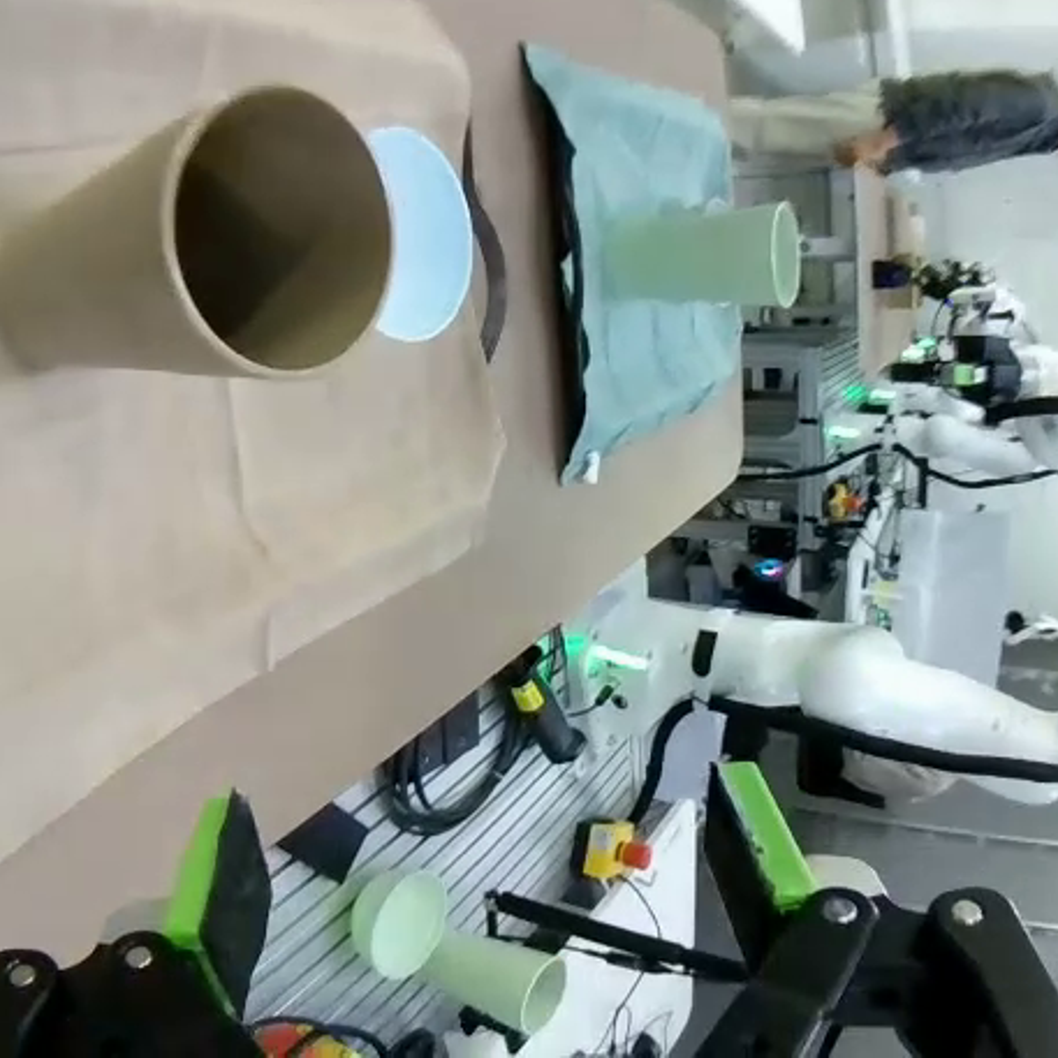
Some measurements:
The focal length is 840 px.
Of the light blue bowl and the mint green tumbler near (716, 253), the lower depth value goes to the light blue bowl.
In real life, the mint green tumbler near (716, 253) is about 17.2 cm long.
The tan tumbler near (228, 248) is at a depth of 28.0 cm.
